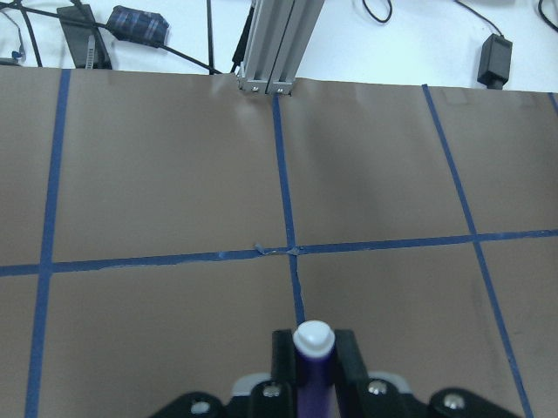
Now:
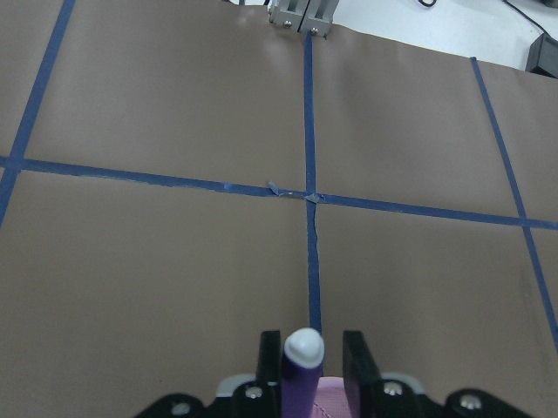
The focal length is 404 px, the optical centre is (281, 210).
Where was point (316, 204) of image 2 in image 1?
[296, 256]
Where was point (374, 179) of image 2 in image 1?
[344, 224]
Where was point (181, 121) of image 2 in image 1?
[175, 202]
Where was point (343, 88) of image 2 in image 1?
[309, 141]
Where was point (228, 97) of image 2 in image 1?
[211, 170]
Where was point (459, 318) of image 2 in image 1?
[422, 334]
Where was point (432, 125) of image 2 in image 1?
[391, 162]
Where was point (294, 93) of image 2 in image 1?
[267, 155]
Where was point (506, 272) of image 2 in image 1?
[461, 287]
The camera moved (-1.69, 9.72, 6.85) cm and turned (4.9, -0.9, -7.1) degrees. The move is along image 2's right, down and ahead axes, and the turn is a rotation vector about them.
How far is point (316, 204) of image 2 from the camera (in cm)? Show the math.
Same point in image 1: (296, 256)
Lens distortion: small
With the camera's turn undone = (296, 256) rotated by (-4.9, 0.9, 7.1) degrees = (295, 293)
Disparity in y = 293 - 204 = 89 px
Pixels from centre = 293 - 210 = 83 px
Depth = (focal length * move down - pixels from centre * move ahead) / disparity = (404 * 9.72 - 83 * 6.85) / 89 = (3926.88 - 568.55) / 89 = 3358.33 / 89 = 37.7 cm
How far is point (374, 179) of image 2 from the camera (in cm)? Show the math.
Same point in image 1: (344, 224)
Lens distortion: small
With the camera's turn undone = (344, 224) rotated by (-4.9, 0.9, 7.1) degrees = (347, 267)
Disparity in y = 267 - 179 = 88 px
Pixels from centre = 267 - 210 = 57 px
Depth = (focal length * move down - pixels from centre * move ahead) / disparity = (404 * 9.72 - 57 * 6.85) / 88 = (3926.88 - 390.45) / 88 = 3536.43 / 88 = 40.2 cm
